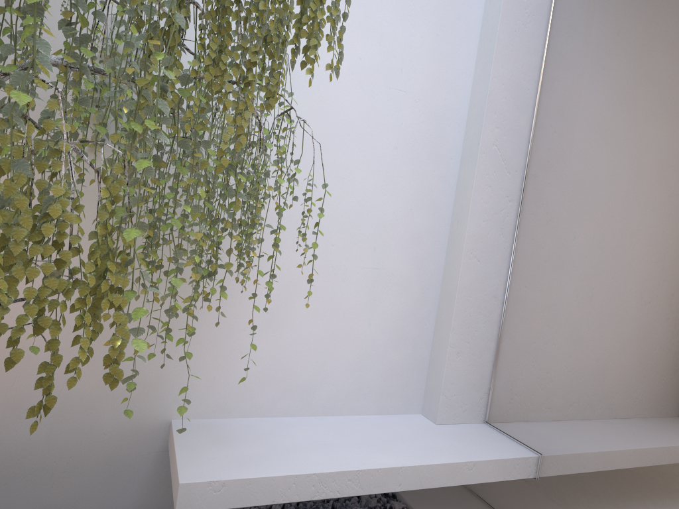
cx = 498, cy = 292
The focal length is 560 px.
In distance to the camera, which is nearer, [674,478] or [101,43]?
[674,478]

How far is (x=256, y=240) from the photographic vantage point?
2.07 metres

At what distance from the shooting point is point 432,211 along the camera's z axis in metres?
2.89

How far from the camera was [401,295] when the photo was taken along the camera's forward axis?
9.34 ft

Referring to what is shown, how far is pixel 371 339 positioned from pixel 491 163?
41.9 inches

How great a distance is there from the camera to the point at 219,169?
1.38 m

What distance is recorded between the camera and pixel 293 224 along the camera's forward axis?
99.6 inches

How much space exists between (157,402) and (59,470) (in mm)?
401

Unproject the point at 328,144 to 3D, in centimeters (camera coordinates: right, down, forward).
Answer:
(-79, -68, 257)

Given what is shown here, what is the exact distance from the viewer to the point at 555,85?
9.16 ft

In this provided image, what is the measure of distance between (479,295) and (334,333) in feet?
2.41

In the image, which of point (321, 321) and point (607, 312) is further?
point (321, 321)

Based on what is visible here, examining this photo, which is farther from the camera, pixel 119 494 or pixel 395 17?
pixel 395 17

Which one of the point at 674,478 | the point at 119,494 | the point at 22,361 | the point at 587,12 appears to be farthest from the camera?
the point at 587,12

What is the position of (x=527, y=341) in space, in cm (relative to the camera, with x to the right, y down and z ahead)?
(16, 24, 275)

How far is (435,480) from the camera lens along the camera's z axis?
229cm

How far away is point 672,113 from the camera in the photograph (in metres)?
2.13

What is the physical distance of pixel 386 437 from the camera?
252 cm

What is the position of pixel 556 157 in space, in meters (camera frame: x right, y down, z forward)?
(0.28, -0.66, 2.72)

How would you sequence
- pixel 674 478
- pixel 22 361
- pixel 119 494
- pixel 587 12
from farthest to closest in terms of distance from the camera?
1. pixel 587 12
2. pixel 119 494
3. pixel 22 361
4. pixel 674 478

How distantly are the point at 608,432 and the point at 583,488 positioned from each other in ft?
0.90

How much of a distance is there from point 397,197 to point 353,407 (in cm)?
106

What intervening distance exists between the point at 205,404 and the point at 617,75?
7.44 feet
